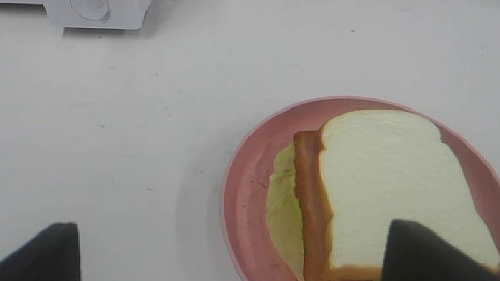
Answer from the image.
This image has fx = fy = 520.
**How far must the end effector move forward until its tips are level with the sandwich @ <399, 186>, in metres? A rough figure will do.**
about 0.20 metres

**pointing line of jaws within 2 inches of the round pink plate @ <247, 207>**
no

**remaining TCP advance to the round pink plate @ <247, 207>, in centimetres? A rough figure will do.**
about 23 centimetres

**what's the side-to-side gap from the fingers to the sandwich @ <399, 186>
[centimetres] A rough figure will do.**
right 12 centimetres

